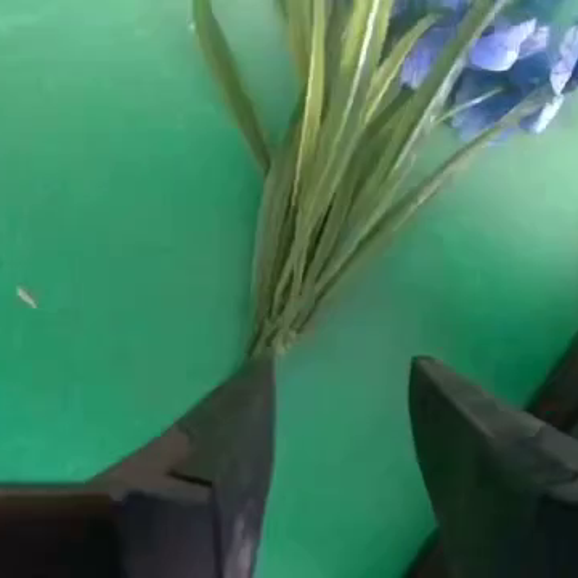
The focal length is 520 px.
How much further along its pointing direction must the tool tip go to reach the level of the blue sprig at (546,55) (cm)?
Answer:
Approximately 6.8 cm.
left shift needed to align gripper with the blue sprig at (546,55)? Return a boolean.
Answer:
False
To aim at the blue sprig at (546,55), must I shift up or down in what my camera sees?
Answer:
Up.
